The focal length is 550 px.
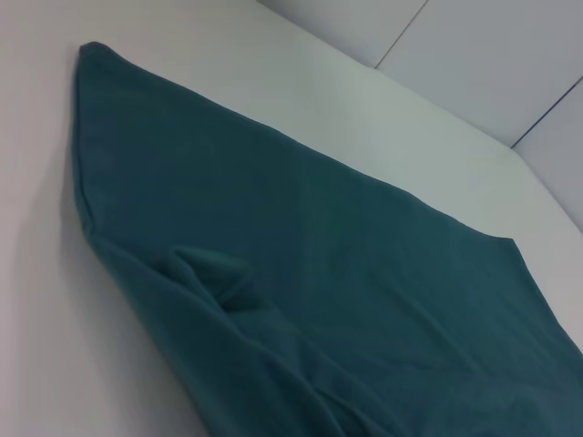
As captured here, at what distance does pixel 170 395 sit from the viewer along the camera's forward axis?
10.14 inches

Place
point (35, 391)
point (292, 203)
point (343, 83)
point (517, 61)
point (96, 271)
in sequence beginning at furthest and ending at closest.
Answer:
point (517, 61), point (343, 83), point (292, 203), point (96, 271), point (35, 391)

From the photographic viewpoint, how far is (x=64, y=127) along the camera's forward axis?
0.351 metres

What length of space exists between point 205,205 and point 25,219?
12.1 cm

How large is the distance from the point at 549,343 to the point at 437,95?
548mm

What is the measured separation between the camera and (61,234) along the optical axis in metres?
0.288

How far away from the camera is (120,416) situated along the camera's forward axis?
237 mm

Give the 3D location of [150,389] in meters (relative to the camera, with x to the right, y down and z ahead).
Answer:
(-0.061, 0.076, 0.254)

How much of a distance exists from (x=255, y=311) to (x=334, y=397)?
66 mm

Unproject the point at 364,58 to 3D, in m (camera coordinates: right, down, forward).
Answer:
(0.126, -0.259, 0.882)

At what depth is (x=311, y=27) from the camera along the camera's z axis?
82.8 centimetres

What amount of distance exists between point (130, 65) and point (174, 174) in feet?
0.388

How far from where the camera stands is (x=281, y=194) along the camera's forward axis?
444mm

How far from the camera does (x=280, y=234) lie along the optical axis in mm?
404

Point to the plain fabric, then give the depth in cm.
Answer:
(301, 274), 38.3 cm

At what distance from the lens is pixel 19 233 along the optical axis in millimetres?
274

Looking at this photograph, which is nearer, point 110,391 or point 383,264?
point 110,391

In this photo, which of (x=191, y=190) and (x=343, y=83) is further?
(x=343, y=83)
